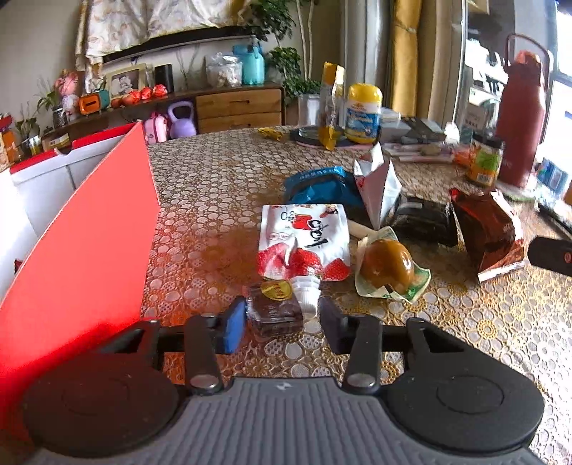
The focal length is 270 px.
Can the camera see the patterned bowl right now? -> no
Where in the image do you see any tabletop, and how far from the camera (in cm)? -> (222, 200), 29.3 centimeters
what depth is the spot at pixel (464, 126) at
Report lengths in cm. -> 42.4
